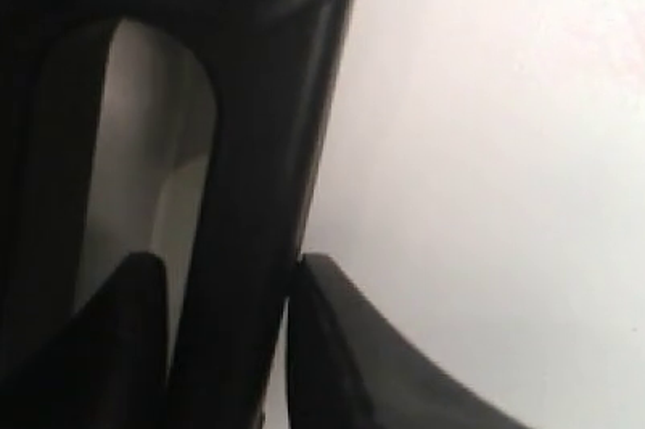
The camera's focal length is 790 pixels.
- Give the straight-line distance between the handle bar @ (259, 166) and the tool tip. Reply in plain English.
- The gap from the gripper tips to the handle bar @ (259, 166) is around 3cm.
